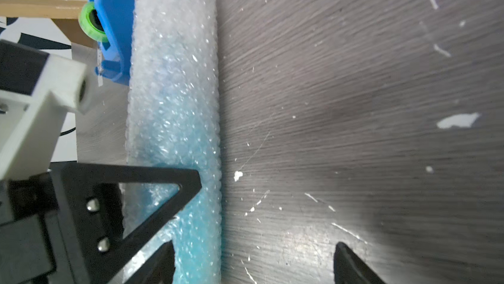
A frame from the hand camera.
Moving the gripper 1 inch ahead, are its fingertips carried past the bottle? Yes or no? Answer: no
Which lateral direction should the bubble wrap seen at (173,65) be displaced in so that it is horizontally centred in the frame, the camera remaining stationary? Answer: right
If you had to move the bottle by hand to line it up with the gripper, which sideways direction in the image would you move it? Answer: right
